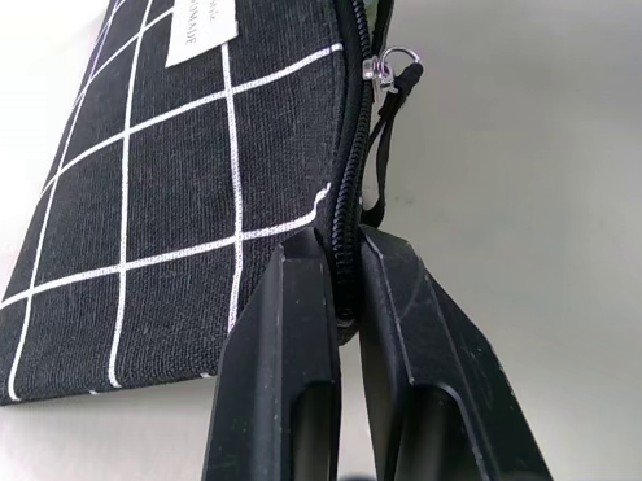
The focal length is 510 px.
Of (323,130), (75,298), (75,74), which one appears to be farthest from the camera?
(75,74)

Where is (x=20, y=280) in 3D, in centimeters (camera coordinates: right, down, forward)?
(-9.2, 1.2, 15.2)

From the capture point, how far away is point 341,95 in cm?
11.0

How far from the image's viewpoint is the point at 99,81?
17.9cm

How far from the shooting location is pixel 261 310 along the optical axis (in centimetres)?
7.1

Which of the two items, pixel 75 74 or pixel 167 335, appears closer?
pixel 167 335

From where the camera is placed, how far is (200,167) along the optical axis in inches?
5.24

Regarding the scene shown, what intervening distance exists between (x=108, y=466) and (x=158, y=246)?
0.203 ft

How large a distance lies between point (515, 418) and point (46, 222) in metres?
0.15

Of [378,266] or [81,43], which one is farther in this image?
[81,43]

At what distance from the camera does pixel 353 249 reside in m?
0.09

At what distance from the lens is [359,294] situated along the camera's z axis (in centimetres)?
8.5

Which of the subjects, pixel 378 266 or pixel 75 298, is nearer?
pixel 378 266

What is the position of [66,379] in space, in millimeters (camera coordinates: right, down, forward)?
(-66, 36, 130)

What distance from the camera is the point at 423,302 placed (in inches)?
2.88

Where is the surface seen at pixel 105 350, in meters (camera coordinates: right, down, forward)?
(-0.054, 0.028, 0.126)

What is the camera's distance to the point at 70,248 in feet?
0.48

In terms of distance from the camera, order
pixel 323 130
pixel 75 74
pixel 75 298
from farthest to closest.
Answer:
pixel 75 74 > pixel 75 298 > pixel 323 130

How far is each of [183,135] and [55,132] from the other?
0.254ft

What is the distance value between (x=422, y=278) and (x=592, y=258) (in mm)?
129

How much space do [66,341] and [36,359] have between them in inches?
0.47

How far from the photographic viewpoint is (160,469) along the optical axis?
0.14 m
